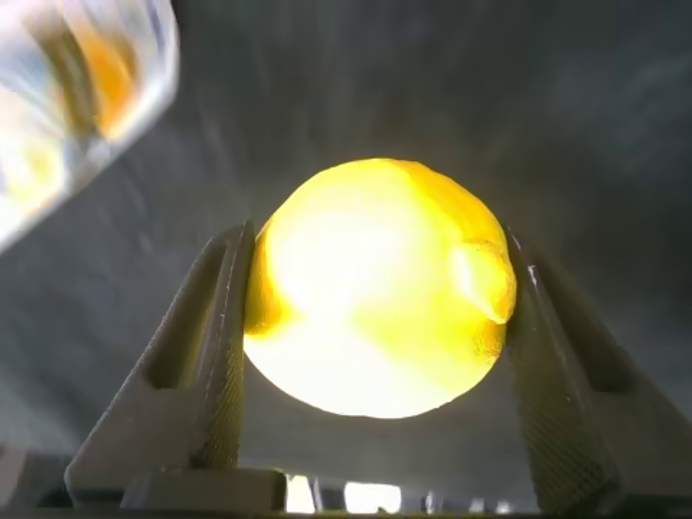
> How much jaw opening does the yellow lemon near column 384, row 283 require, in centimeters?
~6.3 cm
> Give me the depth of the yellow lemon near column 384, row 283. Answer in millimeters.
~101 mm
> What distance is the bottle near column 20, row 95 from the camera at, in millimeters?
~115 mm
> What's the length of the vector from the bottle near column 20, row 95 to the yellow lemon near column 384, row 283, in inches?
~4.0 in
